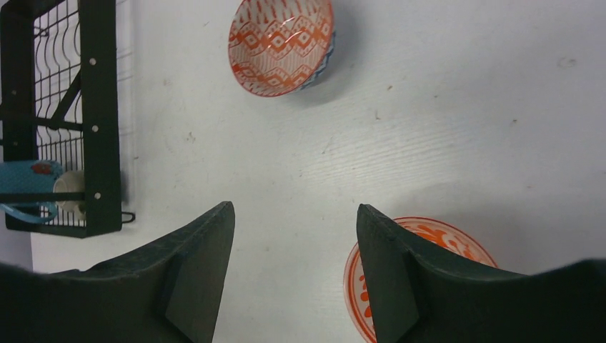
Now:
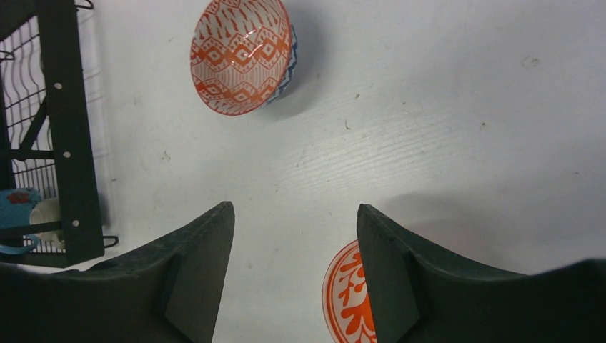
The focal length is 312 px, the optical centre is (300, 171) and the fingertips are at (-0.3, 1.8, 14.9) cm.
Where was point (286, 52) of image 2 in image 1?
[322, 40]
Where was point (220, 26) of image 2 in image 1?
[260, 12]
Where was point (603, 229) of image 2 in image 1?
out of view
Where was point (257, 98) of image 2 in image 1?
[290, 84]
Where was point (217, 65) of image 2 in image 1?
[253, 49]
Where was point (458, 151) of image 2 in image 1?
[487, 145]
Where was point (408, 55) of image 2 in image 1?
[444, 50]
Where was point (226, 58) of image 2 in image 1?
[262, 44]
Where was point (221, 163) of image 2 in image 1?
[247, 146]
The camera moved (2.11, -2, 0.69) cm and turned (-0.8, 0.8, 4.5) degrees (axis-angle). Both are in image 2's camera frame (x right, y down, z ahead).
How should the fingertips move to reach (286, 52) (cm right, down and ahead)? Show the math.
Match in image 1: (322, 40)
Lens distortion: small
With the camera's turn undone = (322, 40) rotated by (0.8, -0.8, -4.5) degrees = (307, 34)
Shift in x = 307 - 286 = 21 px
Pixels from centre = 307 - 300 = 7 px
Depth = (focal length * move right - pixels from centre * move ahead) / shift = (312 * 2.11 - 7 * 0.69) / 21 = (658.32 - 4.83) / 21 = 653.49 / 21 = 31.1 cm
Right of the camera = (x - centre x) * depth / focal length = (286 - 300) * 31.1 / 312 = -1.4 cm
Down from the camera = (y - centre y) * depth / focal length = (52 - 171) * 31.1 / 312 = -11.9 cm
Offset = (right, down, depth) - fingertips = (-1.4, -11.9, 31.1) - (-0.3, 1.8, 14.9) = (-1.1, -13.7, 16.2) cm
Between the fingers? no
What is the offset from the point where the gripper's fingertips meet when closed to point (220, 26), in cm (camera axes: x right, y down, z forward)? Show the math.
Match in image 1: (260, 12)
Lens distortion: small
With the camera's turn undone = (260, 12) rotated by (0.8, -0.8, -4.5) degrees = (243, 10)
Shift in x = 243 - 220 = 23 px
Pixels from centre = 243 - 300 = -57 px
Depth = (focal length * move right - pixels from centre * move ahead) / shift = (312 * 2.11 - (-57) * 0.69) / 23 = (658.32 - (-39.33)) / 23 = 697.65 / 23 = 30.3 cm
Right of the camera: about -7.9 cm
Down from the camera: about -14.2 cm
Offset = (right, down, depth) - fingertips = (-7.9, -14.2, 30.3) - (-0.3, 1.8, 14.9) = (-7.6, -16.0, 15.4) cm
Between the fingers? no
